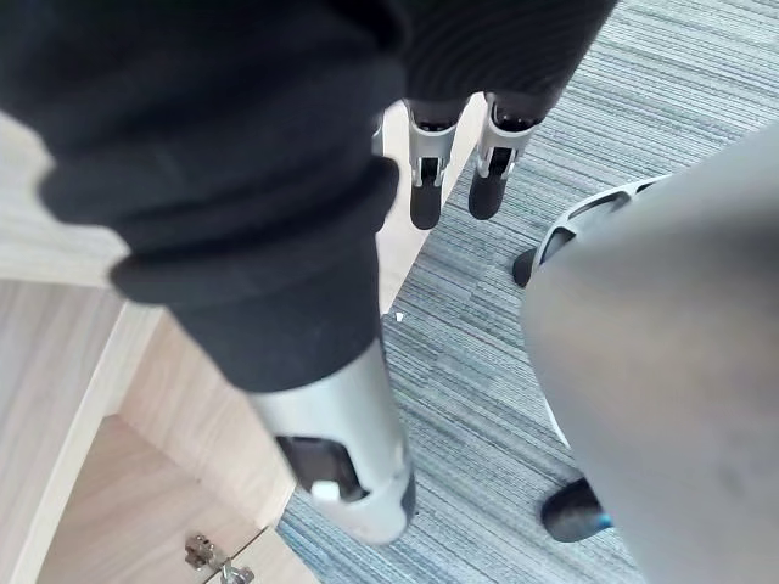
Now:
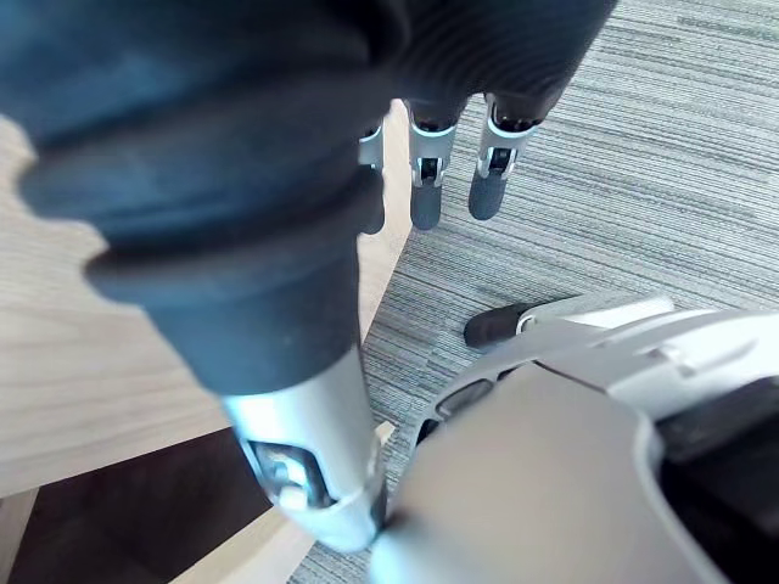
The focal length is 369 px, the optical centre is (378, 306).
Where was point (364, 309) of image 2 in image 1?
[412, 237]
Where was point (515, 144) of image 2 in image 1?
on the gripper
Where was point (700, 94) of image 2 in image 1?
out of view
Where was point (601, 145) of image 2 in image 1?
[677, 80]
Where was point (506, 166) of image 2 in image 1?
on the gripper
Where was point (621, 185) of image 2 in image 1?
[694, 123]
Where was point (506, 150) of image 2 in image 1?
on the gripper
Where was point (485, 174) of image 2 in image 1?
on the gripper
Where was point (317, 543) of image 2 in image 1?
hidden
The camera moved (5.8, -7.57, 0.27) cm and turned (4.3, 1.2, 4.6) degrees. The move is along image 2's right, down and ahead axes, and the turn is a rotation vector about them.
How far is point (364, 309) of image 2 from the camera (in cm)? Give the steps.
Same point in image 1: (412, 237)
Lens distortion: small
Without the rotation = (412, 237) rotated by (-4.3, -1.2, -4.6) degrees = (399, 263)
Parallax in y = 263 - 309 = -46 px
Pixels from centre = 263 - 306 = -43 px
Depth = (focal length × move down - pixels from centre × move ahead) / parallax = (369 × (-7.57) - (-43) × 0.27) / (-46) = (-2793.33 - (-11.61)) / (-46) = -2781.72 / (-46) = 60.5 cm
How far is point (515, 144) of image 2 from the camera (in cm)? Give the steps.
Same point in image 1: it moves with the camera, so can't triangulate
Estimated depth ≈ 12.6 cm
